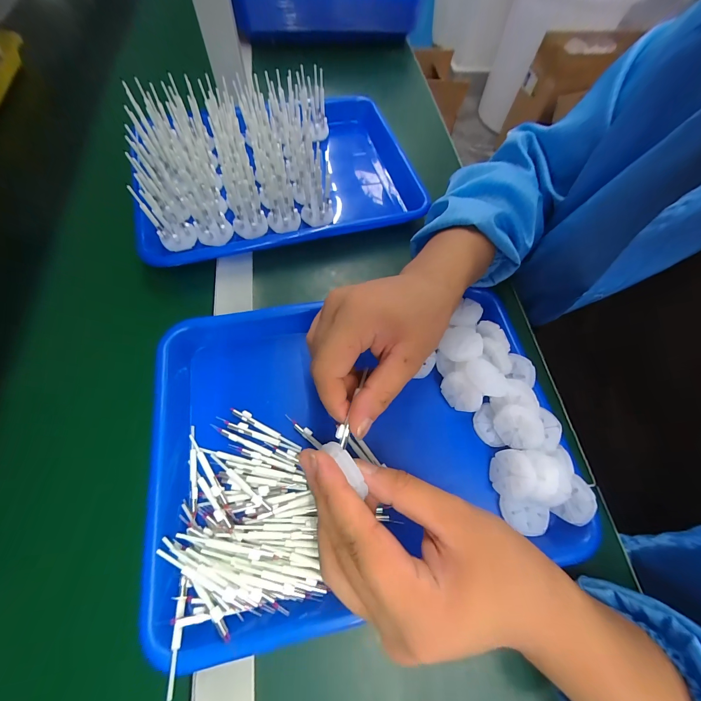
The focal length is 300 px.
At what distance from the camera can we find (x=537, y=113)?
141.4cm

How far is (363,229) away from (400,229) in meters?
0.046

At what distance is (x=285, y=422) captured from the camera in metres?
0.265

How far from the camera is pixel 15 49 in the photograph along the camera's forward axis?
443 millimetres

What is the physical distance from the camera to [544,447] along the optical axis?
0.240 meters

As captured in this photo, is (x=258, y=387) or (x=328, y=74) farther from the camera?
(x=328, y=74)

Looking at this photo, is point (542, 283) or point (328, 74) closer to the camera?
point (542, 283)

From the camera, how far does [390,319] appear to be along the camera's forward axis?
0.186 m

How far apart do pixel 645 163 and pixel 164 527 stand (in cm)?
42.1

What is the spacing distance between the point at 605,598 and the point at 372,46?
2.666 ft

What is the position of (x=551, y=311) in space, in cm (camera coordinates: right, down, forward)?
(20.9, -4.1, 31.1)

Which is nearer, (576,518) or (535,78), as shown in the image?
(576,518)

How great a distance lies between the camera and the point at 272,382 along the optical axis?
27.8 centimetres

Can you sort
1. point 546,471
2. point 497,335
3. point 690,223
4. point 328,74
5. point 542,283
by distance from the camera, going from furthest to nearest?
1. point 328,74
2. point 542,283
3. point 497,335
4. point 546,471
5. point 690,223

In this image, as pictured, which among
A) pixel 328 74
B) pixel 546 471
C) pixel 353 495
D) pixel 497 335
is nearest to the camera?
pixel 353 495

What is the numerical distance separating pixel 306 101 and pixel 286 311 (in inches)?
12.19

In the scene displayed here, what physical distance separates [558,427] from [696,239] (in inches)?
5.87

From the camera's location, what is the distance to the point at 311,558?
0.216 metres

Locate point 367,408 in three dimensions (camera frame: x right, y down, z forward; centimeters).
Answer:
(1.0, 3.6, 18.7)

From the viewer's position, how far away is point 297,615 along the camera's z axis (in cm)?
20.0

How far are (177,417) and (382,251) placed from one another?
0.939ft

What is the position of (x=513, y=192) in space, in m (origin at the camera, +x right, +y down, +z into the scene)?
(0.148, -0.144, 0.272)

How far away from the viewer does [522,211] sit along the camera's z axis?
0.274 m
